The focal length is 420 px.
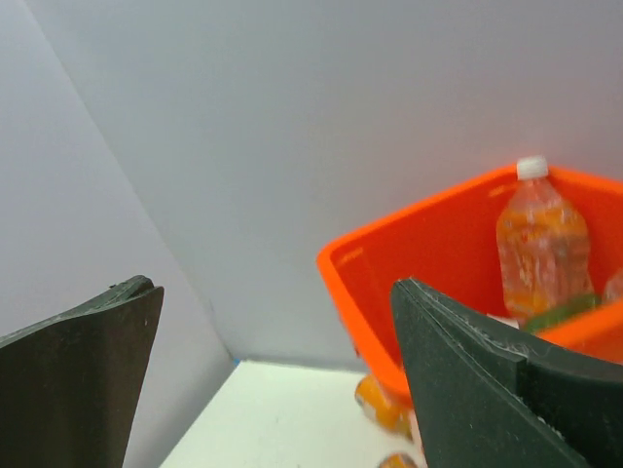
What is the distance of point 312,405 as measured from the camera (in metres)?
0.830

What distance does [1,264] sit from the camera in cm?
66.5

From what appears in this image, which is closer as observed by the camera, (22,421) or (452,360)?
(22,421)

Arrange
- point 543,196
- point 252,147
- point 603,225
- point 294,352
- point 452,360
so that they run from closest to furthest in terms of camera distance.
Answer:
1. point 452,360
2. point 603,225
3. point 543,196
4. point 252,147
5. point 294,352

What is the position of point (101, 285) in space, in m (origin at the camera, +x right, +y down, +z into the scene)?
(-0.430, 0.105, 0.836)

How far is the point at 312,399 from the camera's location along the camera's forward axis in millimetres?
844

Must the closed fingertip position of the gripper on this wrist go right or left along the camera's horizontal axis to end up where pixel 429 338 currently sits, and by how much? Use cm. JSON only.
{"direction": "right", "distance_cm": 4.5}

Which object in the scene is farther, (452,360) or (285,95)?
(285,95)

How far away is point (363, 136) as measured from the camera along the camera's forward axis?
61.1cm

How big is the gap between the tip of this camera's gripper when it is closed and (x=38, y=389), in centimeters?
8.5

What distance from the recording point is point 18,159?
704 mm

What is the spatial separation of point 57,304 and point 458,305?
83.1 cm

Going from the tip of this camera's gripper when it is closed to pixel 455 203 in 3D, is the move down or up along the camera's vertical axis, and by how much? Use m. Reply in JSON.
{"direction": "up", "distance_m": 0.056}

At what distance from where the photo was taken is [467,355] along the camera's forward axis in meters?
0.093

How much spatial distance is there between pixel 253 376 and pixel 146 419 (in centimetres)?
24.5

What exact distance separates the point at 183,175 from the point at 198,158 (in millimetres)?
63

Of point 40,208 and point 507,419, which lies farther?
point 40,208

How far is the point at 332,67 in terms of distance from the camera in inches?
22.75

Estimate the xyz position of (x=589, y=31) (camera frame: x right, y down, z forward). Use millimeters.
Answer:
(283, -206, 446)

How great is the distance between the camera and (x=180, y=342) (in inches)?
37.68

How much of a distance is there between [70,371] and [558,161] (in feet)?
1.866

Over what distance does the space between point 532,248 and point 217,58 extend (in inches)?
20.16

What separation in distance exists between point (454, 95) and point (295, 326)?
557mm

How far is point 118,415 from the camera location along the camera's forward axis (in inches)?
4.32

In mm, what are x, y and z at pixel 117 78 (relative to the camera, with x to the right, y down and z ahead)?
(-362, -289, 759)

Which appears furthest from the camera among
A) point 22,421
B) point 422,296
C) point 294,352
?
point 294,352

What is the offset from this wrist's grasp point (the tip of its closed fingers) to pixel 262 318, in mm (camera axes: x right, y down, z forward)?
(-97, 169, 786)
